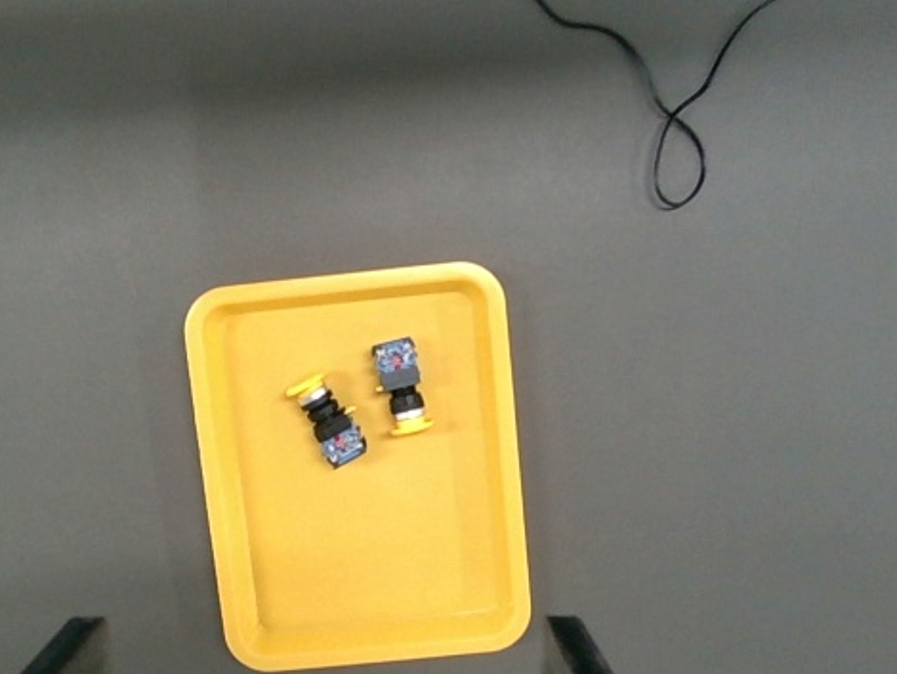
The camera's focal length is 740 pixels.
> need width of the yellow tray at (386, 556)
The yellow tray at (386, 556): about 26.5 cm.
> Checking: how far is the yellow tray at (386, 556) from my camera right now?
It's about 65.7 cm away.
